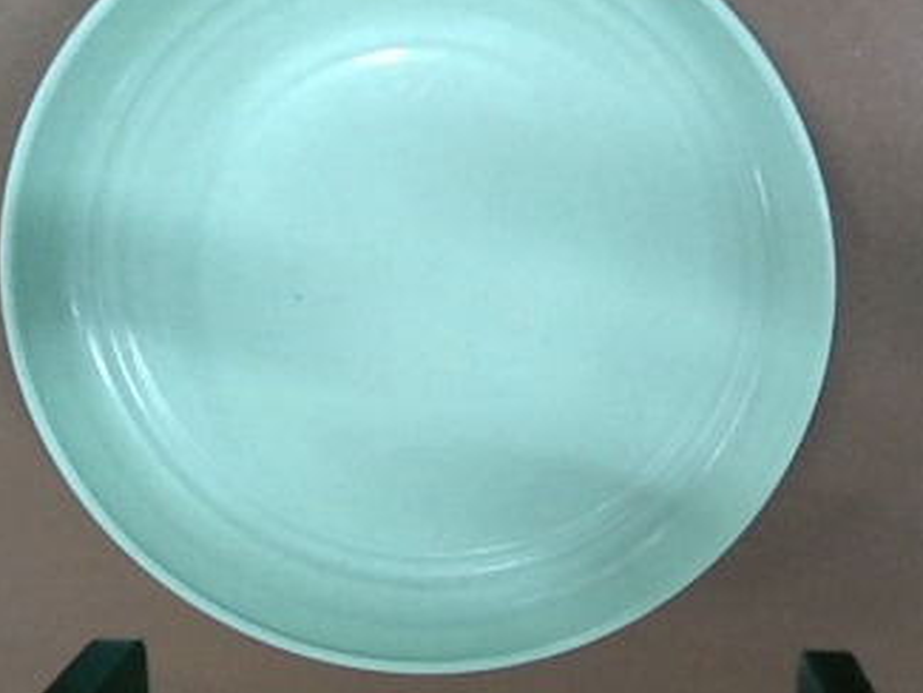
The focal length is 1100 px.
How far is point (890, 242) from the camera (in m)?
0.287
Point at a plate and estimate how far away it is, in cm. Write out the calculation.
Location: (416, 254)
Opposite edges: (1, 269), (833, 269)
Span in the image = 833 − 1 = 832 px
Real span ≈ 19.7 cm
Depth = focal length × real span ÷ span in the image = 1100 × 19.7 ÷ 832 = 26.0 cm
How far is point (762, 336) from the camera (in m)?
0.279
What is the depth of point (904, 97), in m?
0.277
